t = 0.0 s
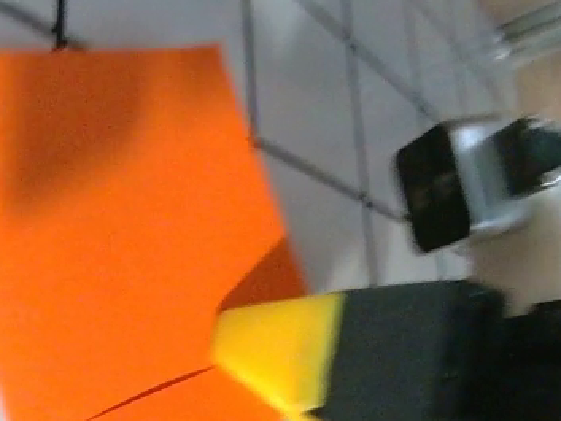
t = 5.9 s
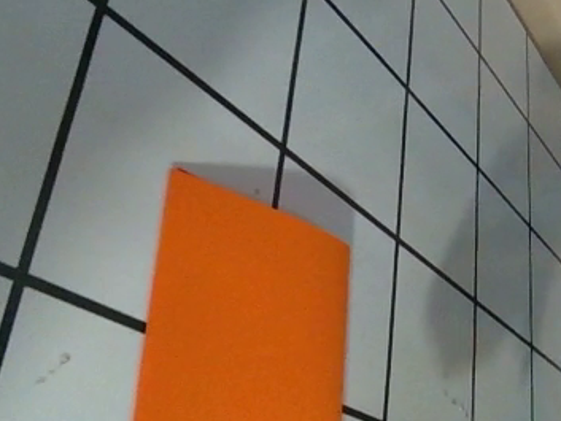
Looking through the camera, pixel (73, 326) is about eighteen centimetres away.
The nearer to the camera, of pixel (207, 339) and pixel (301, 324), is pixel (207, 339).
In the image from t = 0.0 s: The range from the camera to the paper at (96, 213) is eighteen centimetres.
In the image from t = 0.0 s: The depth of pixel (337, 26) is thirty-eight centimetres.
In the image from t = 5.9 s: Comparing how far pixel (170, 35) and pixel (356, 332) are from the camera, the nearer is pixel (170, 35).
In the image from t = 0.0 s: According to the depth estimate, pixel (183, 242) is twenty-one centimetres from the camera.
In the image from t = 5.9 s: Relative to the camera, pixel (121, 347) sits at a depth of nineteen centimetres.
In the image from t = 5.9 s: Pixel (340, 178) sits thirty-one centimetres from the camera.
